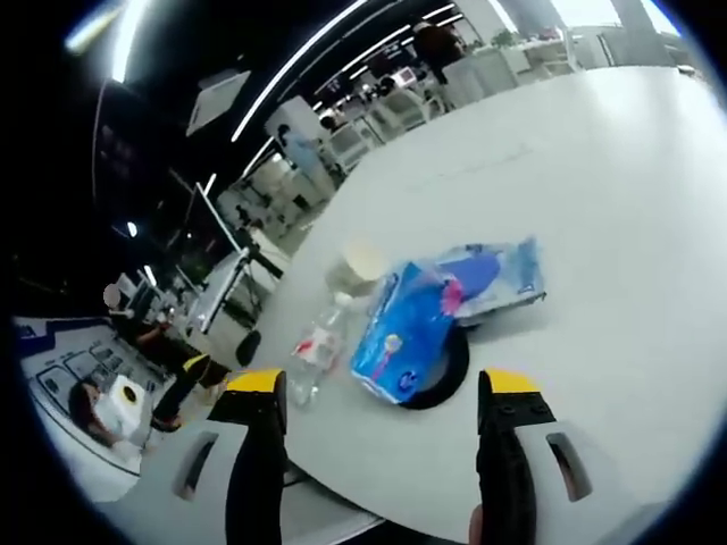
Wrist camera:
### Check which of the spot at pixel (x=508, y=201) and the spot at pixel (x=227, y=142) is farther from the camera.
spot at pixel (x=227, y=142)

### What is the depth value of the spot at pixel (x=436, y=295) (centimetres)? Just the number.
23.6

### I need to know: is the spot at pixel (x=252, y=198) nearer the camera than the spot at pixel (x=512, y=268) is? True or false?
false

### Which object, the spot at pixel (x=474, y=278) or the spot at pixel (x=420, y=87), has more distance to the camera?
spot at pixel (x=420, y=87)

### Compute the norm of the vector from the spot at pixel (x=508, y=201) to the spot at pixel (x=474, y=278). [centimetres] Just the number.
16.6

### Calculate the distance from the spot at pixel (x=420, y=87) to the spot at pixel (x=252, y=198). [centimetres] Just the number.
389.8

